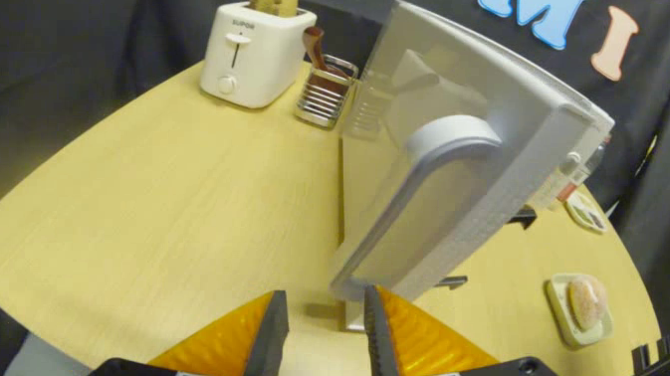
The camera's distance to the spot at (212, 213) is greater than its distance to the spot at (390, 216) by 0.134 m.
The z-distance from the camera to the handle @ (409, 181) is 0.155 m.
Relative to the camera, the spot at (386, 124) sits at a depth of 0.303 m.
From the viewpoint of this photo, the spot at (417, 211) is 0.191 m away.
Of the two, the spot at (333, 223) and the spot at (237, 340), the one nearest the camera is the spot at (237, 340).
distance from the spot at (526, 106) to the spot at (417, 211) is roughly 0.097 m
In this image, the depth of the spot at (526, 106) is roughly 0.120 m.
